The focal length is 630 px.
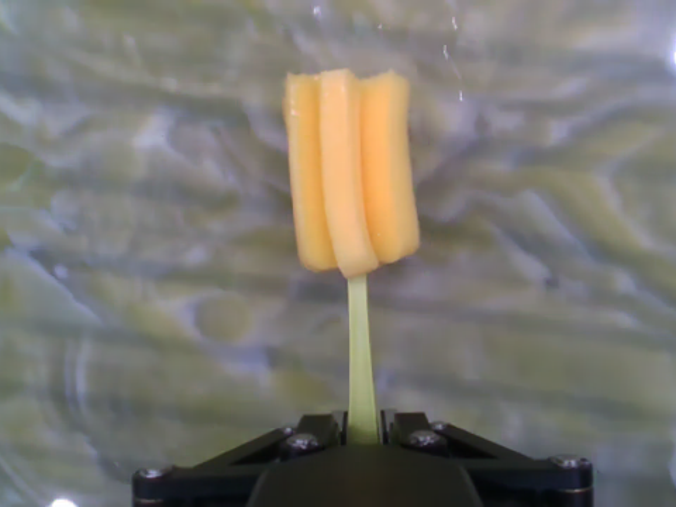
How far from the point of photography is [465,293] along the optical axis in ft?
0.949

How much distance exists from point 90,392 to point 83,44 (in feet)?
0.566

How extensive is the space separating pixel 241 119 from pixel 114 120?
2.20 inches

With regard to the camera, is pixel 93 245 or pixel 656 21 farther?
pixel 93 245

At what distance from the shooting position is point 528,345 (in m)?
0.295

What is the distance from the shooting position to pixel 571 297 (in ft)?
0.928

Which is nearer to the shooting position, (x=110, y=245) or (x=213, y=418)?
(x=110, y=245)

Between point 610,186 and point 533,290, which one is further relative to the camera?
point 533,290

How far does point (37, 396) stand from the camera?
13.50 inches

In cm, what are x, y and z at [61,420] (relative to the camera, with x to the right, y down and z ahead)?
(-14.5, 8.8, 34.7)

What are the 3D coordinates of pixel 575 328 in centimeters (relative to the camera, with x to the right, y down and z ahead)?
(10.9, 3.5, 28.8)

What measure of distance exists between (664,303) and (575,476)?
0.635 ft

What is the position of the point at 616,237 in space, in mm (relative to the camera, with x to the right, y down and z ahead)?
(121, -7, 270)

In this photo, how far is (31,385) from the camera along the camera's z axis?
34.1 centimetres

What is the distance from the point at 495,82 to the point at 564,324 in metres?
0.115

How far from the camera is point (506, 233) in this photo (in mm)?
276

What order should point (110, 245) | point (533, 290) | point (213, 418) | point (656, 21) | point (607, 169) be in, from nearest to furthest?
point (656, 21) → point (607, 169) → point (533, 290) → point (110, 245) → point (213, 418)

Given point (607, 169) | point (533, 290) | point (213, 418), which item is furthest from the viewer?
point (213, 418)

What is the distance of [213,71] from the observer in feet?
0.881

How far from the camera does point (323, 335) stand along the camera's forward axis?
308 millimetres

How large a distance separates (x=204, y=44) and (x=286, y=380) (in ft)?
0.530

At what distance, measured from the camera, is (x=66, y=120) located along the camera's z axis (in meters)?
0.285

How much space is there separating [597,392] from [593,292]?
0.173 feet
